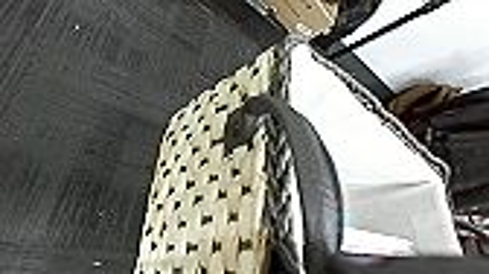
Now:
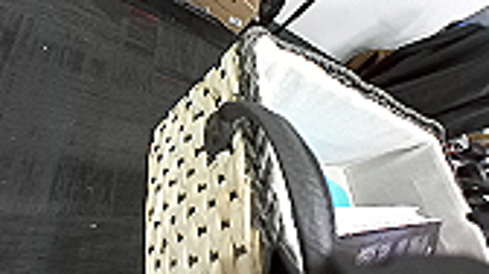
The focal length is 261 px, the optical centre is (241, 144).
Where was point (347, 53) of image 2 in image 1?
[404, 83]
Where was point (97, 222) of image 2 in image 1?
[102, 260]
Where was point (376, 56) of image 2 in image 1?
[438, 93]
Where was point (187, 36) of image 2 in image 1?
[240, 36]
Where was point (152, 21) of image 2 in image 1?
[204, 13]
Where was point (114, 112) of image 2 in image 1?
[146, 117]
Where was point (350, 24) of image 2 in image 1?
[418, 52]
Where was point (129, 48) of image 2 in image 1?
[174, 41]
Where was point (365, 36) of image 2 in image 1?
[430, 67]
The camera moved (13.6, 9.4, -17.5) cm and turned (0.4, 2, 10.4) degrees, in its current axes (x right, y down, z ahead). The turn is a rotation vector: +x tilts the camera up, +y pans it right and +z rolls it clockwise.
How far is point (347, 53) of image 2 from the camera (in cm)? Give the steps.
Match in image 1: (404, 83)
Lens distortion: small
Corrected for the turn = (404, 83) rotated by (-0.4, -2, -10.4) degrees = (378, 59)
Parallax in x = 378 - 347 = 31 px
Pixels from centre = 378 - 241 = 137 px
Depth = (focal length × move right - pixels from centre × move ahead) / parallax = (261 × 13.6 - 137 × (-17.5)) / 31 = (3549.6 - (-2397.5)) / 31 = 5947.1 / 31 = 191.8 cm
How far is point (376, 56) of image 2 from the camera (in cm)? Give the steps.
Match in image 1: (438, 93)
Lens distortion: small
Corrected for the turn = (438, 93) rotated by (-0.4, -2, -10.4) degrees = (412, 63)
Parallax in x = 412 - 376 = 36 px
Pixels from centre = 412 - 241 = 171 px
Depth = (focal length × move right - pixels from centre × move ahead) / parallax = (261 × 13.6 - 171 × (-17.5)) / 36 = (3549.6 - (-2992.5)) / 36 = 6542.1 / 36 = 181.7 cm
